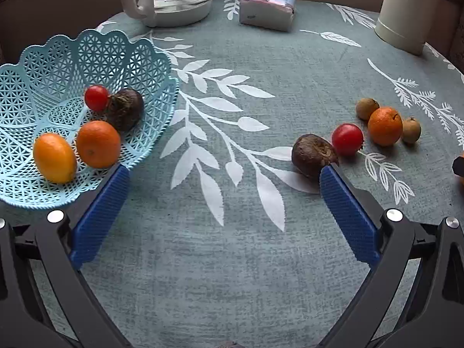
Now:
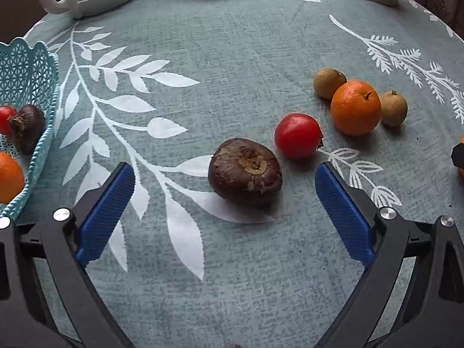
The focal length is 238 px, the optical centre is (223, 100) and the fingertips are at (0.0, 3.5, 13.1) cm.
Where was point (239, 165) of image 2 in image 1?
[315, 149]
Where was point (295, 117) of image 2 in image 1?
[346, 125]
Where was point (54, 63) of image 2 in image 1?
[164, 59]
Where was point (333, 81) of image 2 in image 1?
[371, 107]
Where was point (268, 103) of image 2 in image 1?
[325, 118]
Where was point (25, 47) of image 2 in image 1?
[123, 40]
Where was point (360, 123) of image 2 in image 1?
[388, 137]
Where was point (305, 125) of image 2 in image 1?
[353, 131]
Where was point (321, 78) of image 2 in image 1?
[362, 103]
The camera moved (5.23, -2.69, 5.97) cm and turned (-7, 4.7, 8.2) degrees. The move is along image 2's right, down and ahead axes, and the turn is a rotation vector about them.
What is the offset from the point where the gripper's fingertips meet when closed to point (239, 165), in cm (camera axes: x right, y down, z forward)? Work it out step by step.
Same point in image 1: (315, 149)
Lens distortion: small
With the camera's turn undone = (315, 149) rotated by (7, -4.7, -8.2) degrees = (296, 107)
Parallax in y = 107 − 165 = -58 px
Pixels from centre = 107 − 100 = 7 px
Depth = (focal length × move down − pixels from centre × move ahead) / parallax = (238 × (-2.69) − 7 × 5.97) / (-58) = (-640.22 − 41.79) / (-58) = -682.01 / (-58) = 11.8 cm
Right of the camera = (x − centre x) × depth / focal length = (239 − 223) × 11.8 / 238 = 0.8 cm
Down from the camera = (y − centre y) × depth / focal length = (165 − 100) × 11.8 / 238 = 3.2 cm
From the fingertips = (right, down, depth) − fingertips = (0.8, 3.2, 11.8) − (0.0, 3.5, 13.1) = (0.8, -0.3, -1.3) cm
Would closing now pinch that exact spot? yes
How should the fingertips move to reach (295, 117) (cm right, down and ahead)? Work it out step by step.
Same point in image 1: (346, 125)
Lens distortion: large, but it mostly cancels out here
With the camera's turn undone = (346, 125) rotated by (7, -4.7, -8.2) degrees = (322, 80)
Parallax in y = 80 − 117 = -37 px
Pixels from centre = 80 − 100 = -20 px
Depth = (focal length × move down − pixels from centre × move ahead) / parallax = (238 × (-2.69) − (-20) × 5.97) / (-37) = (-640.22 − (-119.4)) / (-37) = -520.82 / (-37) = 14.1 cm
Right of the camera ≈ 4.4 cm
Down from the camera ≈ 1.1 cm
From the fingertips = (right, down, depth) − fingertips = (4.4, 1.1, 14.1) − (0.0, 3.5, 13.1) = (4.4, -2.4, 1.0) cm
Would closing now pinch that exact spot? no
